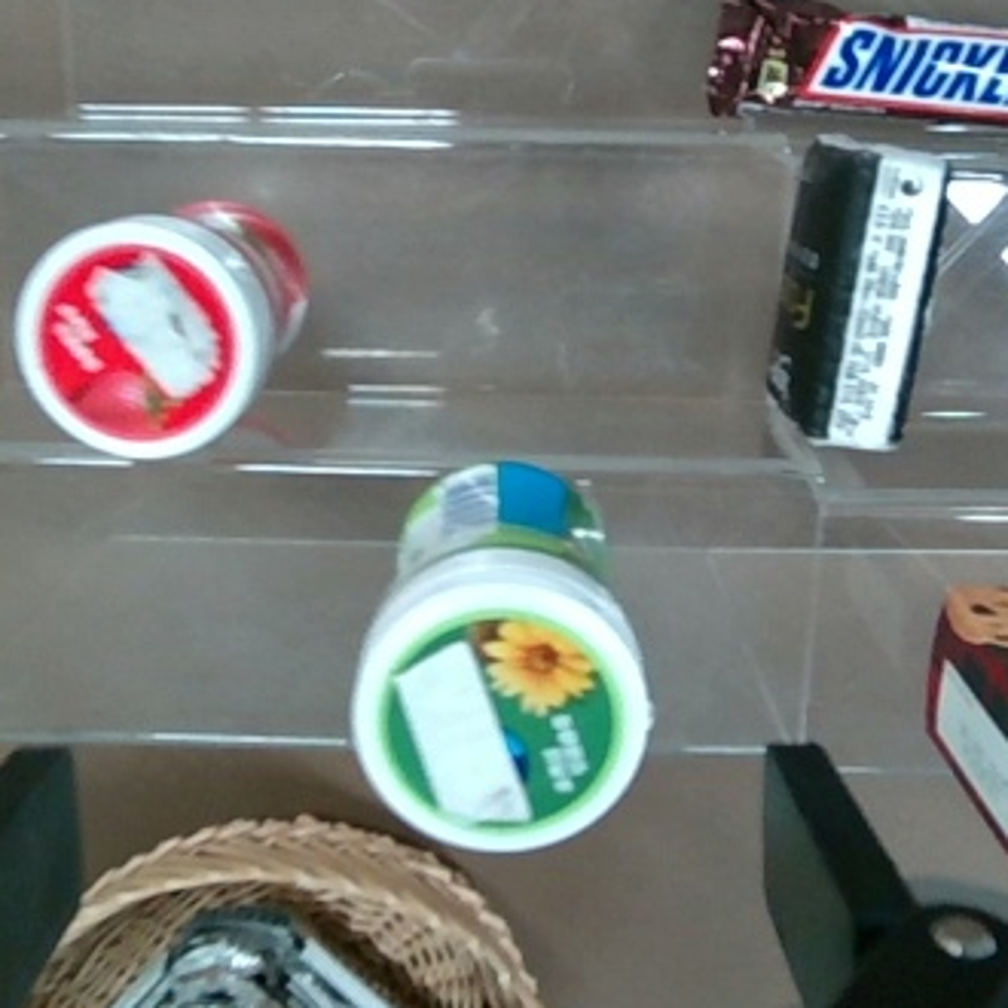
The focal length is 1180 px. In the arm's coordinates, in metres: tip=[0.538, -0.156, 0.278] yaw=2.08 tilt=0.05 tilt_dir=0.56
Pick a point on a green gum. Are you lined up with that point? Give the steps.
Green gum: at (502, 694)
Spot straight below the gripper: (447, 582)
Gap right in the image ≈ 0.010 m
Gap up in the image ≈ -0.019 m
Image right, in the arm's axes = (cos(yaw), sin(yaw)) = (cos(2.08), sin(2.08)) = (-0.487, 0.873)
Image up, in the arm's axes = (-sin(yaw), cos(yaw)) = (-0.873, -0.487)
Move = gap right × image right + gap up × image up = 0.010 × (-0.487, 0.873) + (-0.019) × (-0.873, -0.487) = (0.012, 0.018) m
Target = tip + move = (0.538, -0.156) + (0.012, 0.018) = (0.550, -0.138) m
Length of the move = √(0.012² + 0.018²) = 0.022 m
Lined up (within 0.02 m)? 0.022 ≥ 0.02, so no
